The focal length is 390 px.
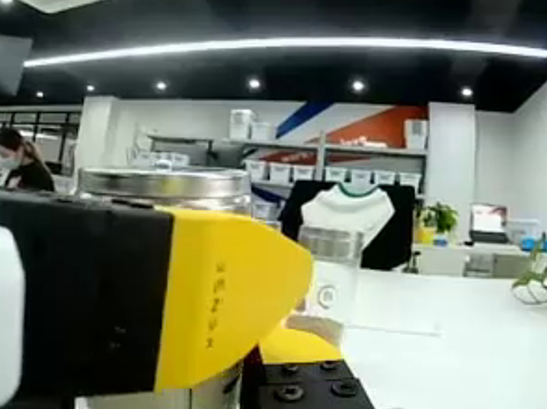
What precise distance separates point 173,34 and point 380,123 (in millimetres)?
2945

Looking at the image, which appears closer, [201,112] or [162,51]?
[162,51]

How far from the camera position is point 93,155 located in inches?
201.35

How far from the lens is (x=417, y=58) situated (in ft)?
14.997

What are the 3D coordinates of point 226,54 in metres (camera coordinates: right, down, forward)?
(-0.565, -1.944, 4.847)

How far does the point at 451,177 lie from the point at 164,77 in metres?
4.249

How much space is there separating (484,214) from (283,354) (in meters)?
3.303

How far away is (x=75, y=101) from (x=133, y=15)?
1930 millimetres

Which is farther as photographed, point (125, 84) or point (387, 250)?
point (125, 84)

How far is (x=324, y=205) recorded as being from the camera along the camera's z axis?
4.241 feet

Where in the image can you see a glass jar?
(332, 272)

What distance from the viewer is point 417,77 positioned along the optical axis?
494.1 centimetres

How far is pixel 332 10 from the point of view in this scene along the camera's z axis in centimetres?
360.6

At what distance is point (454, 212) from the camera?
3.021 meters

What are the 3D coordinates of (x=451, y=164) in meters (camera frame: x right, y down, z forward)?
(2.336, -0.420, 4.715)

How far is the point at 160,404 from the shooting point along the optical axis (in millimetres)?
84

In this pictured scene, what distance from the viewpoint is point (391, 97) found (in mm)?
5077

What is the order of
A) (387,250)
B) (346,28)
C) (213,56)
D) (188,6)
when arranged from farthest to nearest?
(213,56) > (346,28) > (188,6) > (387,250)
